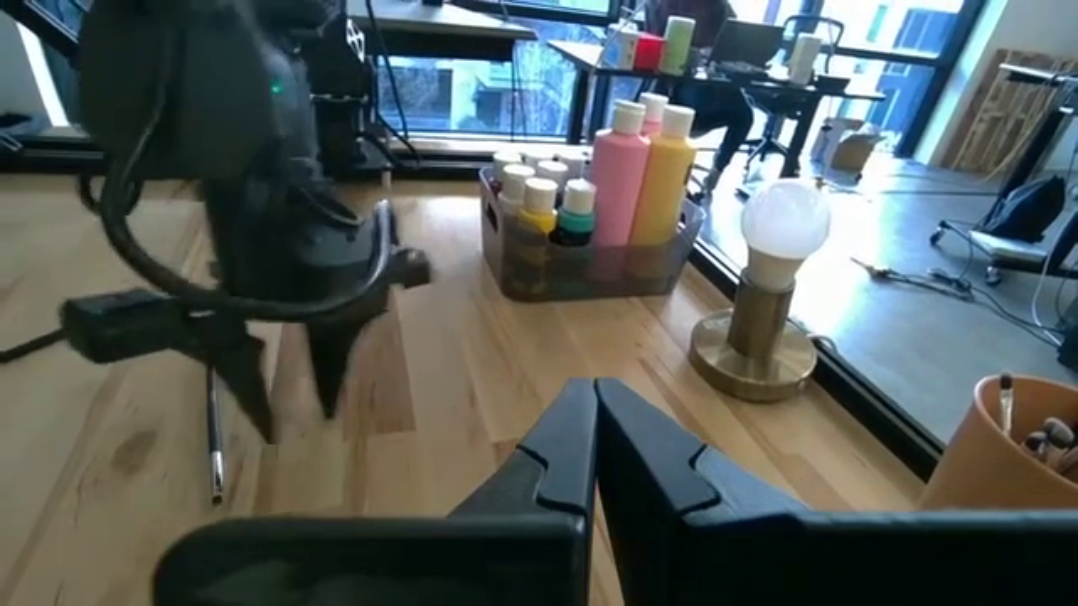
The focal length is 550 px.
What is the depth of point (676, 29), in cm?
223.8
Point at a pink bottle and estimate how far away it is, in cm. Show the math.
Pixel: (619, 154)
Edges: (612, 246), (625, 101)
Apparent size = √((625 - 612)² + (246 - 101)²) = 146 px
Physical size ≈ 12.6 cm
Depth = focal length · physical size / apparent size = 550 · 12.6 / 146 = 47.5 cm
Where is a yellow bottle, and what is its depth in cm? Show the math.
Pixel: (671, 154)
Edges: (652, 244), (681, 106)
Apparent size = √((681 - 652)² + (244 - 106)²) = 141 px
Physical size ≈ 12.6 cm
Depth = focal length · physical size / apparent size = 550 · 12.6 / 141 = 49.1 cm
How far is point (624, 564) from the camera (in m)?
0.082
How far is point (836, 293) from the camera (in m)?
2.494
